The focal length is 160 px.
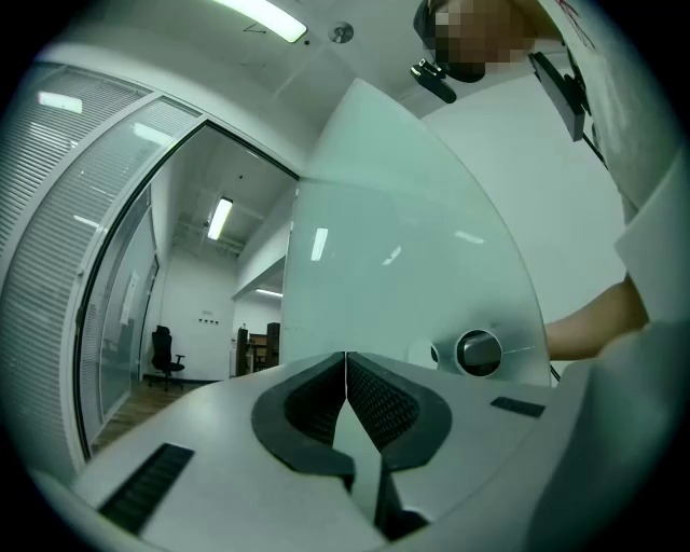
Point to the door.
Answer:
[410,270]

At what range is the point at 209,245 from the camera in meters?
3.320

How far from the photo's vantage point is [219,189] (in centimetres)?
232.9

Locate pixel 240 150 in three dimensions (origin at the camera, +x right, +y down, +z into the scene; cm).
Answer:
(-159.4, -190.6, 188.7)

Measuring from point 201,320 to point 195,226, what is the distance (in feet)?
6.828

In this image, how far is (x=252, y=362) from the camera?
256.9 centimetres

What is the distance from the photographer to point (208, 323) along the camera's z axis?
9.667ft

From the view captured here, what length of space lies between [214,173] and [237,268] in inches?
86.99

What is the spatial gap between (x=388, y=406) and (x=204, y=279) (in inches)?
175.66

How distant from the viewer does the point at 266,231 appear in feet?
8.871

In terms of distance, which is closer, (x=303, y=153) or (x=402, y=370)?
(x=402, y=370)

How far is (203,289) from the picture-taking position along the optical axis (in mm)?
3023

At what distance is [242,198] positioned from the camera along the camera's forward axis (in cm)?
262.4

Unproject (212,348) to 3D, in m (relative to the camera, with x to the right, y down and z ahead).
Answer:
(-2.946, 1.673, 2.862)

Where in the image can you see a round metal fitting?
(477, 353)

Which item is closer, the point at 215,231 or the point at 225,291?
the point at 215,231

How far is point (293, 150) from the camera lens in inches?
46.26

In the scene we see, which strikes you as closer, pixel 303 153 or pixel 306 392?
pixel 306 392

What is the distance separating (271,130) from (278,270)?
5.835ft
